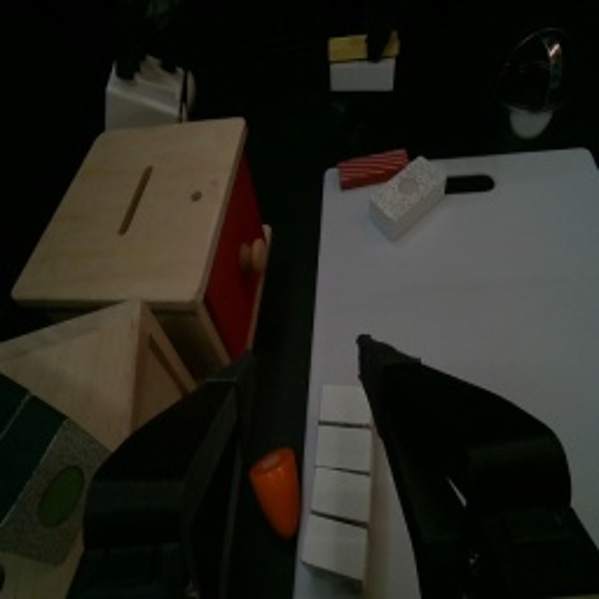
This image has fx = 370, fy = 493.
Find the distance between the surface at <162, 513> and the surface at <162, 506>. 0.1 cm
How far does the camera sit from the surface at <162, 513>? 6.9 cm
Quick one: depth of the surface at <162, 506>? 6.9 cm
